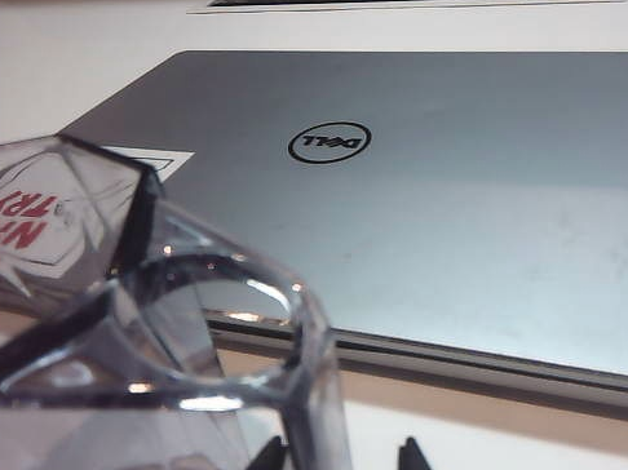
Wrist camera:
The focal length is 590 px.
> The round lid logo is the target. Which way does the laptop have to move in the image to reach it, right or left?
left
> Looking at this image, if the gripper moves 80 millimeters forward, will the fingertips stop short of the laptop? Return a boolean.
true
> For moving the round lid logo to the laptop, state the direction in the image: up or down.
down
